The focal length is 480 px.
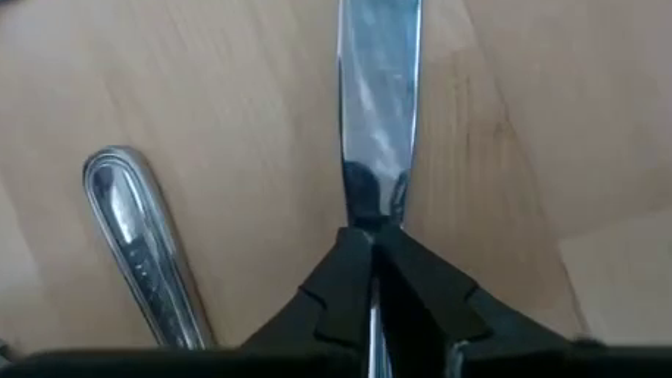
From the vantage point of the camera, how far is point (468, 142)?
0.361 ft

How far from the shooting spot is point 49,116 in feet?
0.45

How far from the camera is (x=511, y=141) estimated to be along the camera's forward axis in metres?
0.11

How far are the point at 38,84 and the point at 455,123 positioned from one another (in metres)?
0.12

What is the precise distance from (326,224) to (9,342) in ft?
0.38

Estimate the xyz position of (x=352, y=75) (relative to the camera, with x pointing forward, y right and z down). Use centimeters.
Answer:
(10.9, 0.4, -2.6)

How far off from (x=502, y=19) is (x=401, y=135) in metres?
0.03

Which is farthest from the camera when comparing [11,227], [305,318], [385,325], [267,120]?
[11,227]

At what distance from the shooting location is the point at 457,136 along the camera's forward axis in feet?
0.36

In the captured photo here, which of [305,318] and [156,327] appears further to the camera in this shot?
[156,327]

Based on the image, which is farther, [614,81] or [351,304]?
[614,81]

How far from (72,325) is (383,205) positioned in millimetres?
106

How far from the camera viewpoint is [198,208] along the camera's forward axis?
13.0cm

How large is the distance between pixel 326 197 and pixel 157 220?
0.05 meters

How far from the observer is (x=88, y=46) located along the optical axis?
0.429ft

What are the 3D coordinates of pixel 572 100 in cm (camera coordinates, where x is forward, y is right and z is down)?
(10.5, 5.2, -2.0)

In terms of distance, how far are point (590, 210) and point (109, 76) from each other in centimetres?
12.8

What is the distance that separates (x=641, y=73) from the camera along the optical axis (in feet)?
0.33

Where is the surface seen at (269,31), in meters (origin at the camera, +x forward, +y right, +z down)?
(0.118, -0.017, -0.040)

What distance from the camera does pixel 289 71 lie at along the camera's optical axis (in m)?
0.12

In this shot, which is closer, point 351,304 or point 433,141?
point 351,304

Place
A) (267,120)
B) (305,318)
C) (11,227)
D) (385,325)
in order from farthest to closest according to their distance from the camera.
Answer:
(11,227), (267,120), (385,325), (305,318)

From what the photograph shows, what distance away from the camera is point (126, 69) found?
0.13 m
